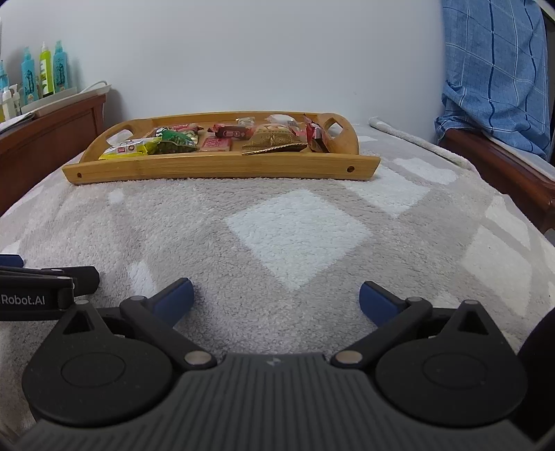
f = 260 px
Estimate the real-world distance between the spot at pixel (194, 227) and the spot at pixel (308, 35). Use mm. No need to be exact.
591 millimeters
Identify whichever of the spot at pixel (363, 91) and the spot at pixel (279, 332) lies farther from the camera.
the spot at pixel (363, 91)
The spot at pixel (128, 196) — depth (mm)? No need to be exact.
233 millimeters
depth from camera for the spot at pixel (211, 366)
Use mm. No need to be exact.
55 millimeters
